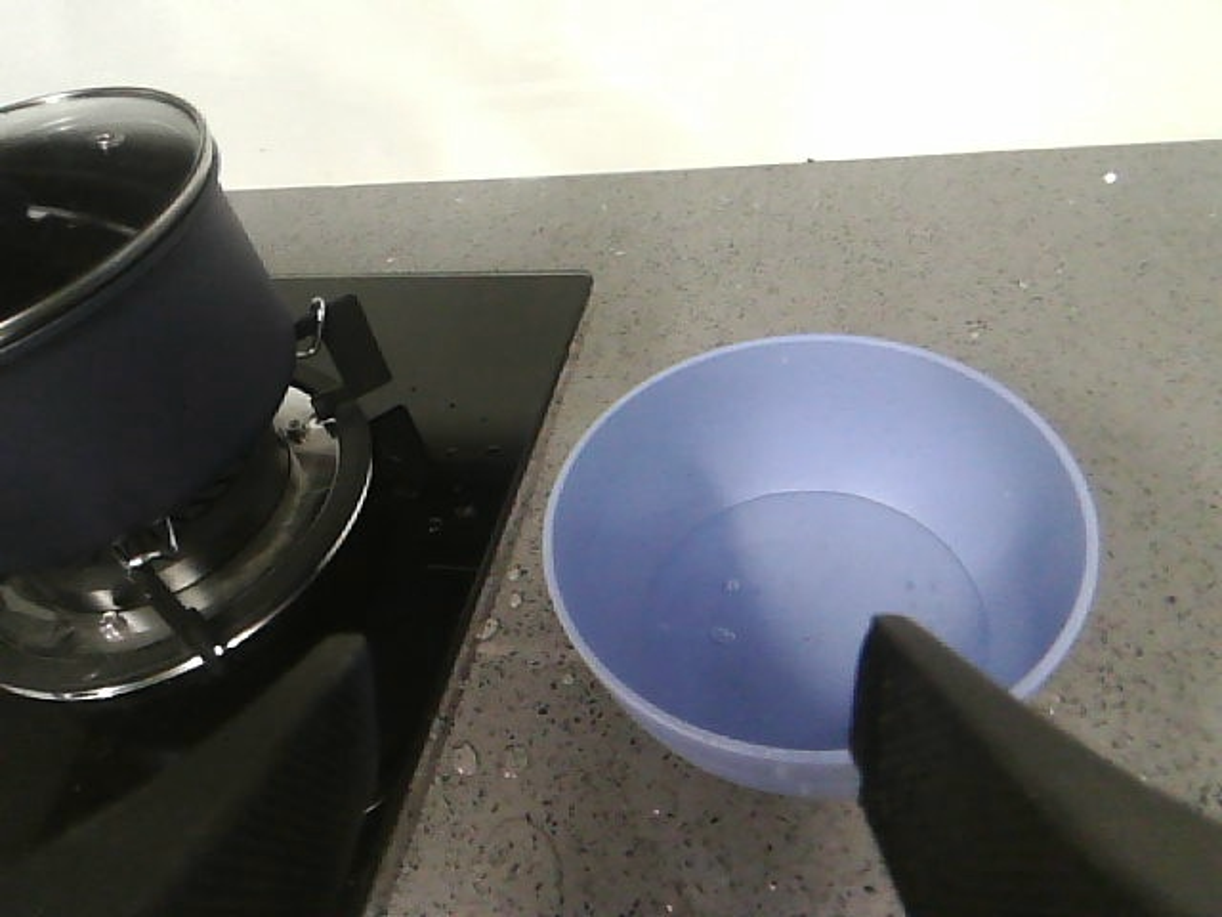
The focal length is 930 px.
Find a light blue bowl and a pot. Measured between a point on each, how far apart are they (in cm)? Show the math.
Light blue bowl: pixel (821, 554), depth ≈ 32.1 cm
Pot: pixel (115, 365), depth ≈ 27.3 cm
Gap across the image ≈ 22.4 cm
Depth gap = 32.1 - 27.3 = 4.8 cm
Distance = sqrt(gap across the image^2 + depth gap^2) = sqrt(22.4^2 + 4.8^2) = 22.9 cm
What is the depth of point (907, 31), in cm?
47.8
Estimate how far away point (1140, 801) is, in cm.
7.4
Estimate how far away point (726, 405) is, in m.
0.323
